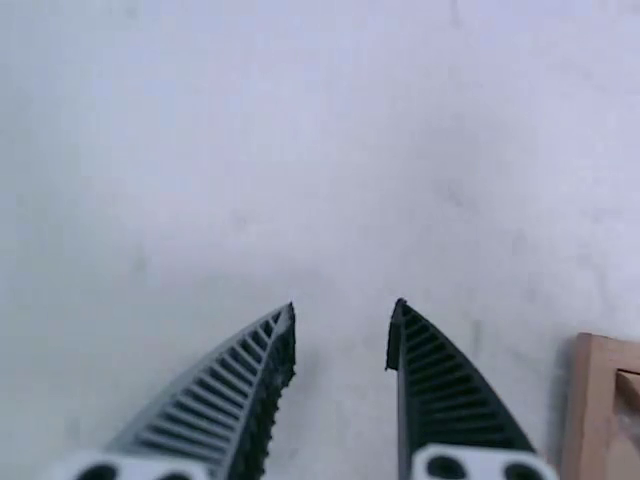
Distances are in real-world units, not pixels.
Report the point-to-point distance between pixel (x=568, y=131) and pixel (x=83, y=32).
17.9 centimetres.
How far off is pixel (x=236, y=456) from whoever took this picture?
7.9 centimetres.
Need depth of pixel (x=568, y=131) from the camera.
16.9 centimetres.
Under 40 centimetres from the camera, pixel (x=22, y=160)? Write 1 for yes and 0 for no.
1
